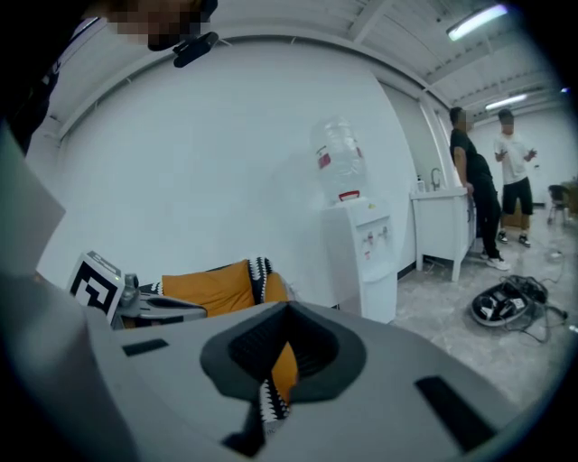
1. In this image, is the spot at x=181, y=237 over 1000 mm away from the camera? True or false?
false
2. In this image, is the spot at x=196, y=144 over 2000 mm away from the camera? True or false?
false
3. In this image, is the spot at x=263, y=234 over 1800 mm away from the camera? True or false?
false
